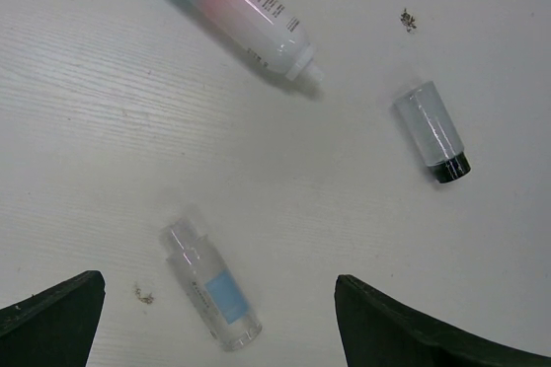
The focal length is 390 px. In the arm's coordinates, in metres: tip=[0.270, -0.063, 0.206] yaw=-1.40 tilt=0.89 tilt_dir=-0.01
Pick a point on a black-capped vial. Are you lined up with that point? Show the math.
Black-capped vial: pixel (431, 131)
Spot straight below the gripper: (182, 255)
Offset right in the picture: about 0.222 m
Offset up in the picture: about 0.109 m
Picture right, in the arm's axes = (cos(yaw), sin(yaw)) = (cos(-1.40), sin(-1.40)) = (0.170, -0.985)
Picture up, in the arm's axes = (-sin(yaw), cos(yaw)) = (0.985, 0.170)
Move = offset right * picture right + offset up * picture up = 0.222 * (0.170, -0.985) + 0.109 * (0.985, 0.170) = (0.145, -0.200) m
Goal = tip + move = (0.270, -0.063) + (0.145, -0.200) = (0.415, -0.263) m
Distance to move = sqrt(0.145^2 + (-0.200)^2) = 0.247 m
Lined up (within 0.02 m)? 0.247 >= 0.02, so no
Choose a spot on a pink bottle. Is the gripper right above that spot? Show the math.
Pink bottle: pixel (250, 19)
Spot straight below the gripper: (182, 255)
Offset right in the picture: about 0.051 m
Offset up in the picture: about 0.185 m
Picture right, in the arm's axes = (cos(yaw), sin(yaw)) = (cos(-1.40), sin(-1.40)) = (0.170, -0.985)
Picture up, in the arm's axes = (-sin(yaw), cos(yaw)) = (0.985, 0.170)
Move = offset right * picture right + offset up * picture up = 0.051 * (0.170, -0.985) + 0.185 * (0.985, 0.170) = (0.191, -0.019) m
Goal = tip + move = (0.270, -0.063) + (0.191, -0.019) = (0.461, -0.082) m
Distance to move = sqrt(0.191^2 + (-0.019)^2) = 0.192 m
Lined up (within 0.02 m)? 0.192 >= 0.02, so no
